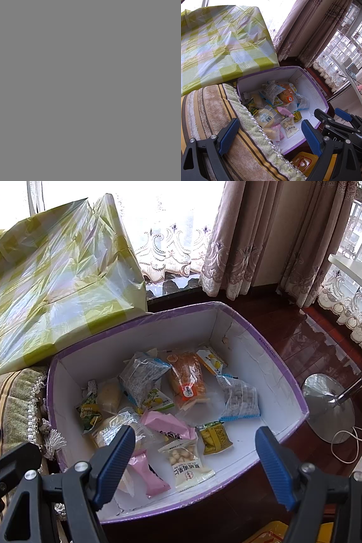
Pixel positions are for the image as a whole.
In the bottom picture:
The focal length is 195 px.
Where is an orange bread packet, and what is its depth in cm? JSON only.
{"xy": [188, 379], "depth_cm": 30.7}
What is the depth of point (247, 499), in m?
0.643
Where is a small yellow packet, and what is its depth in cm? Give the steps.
Pixel: (214, 436)
Edge pixels: (203, 440), (227, 434)
Size in pixels = √((227 - 203)² + (440 - 434)²) = 25 px
Real size ≈ 3.8 cm
Depth = focal length · real size / size in pixels = 195 · 3.8 / 25 = 29.6 cm
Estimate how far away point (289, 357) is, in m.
1.135
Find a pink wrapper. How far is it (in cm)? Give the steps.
Pixel: (169, 424)
Edge pixels: (142, 415), (196, 434)
Size in pixels = √((196 - 142)² + (434 - 415)²) = 57 px
Real size ≈ 8.4 cm
Depth = focal length · real size / size in pixels = 195 · 8.4 / 57 = 28.7 cm
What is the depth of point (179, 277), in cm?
119.6
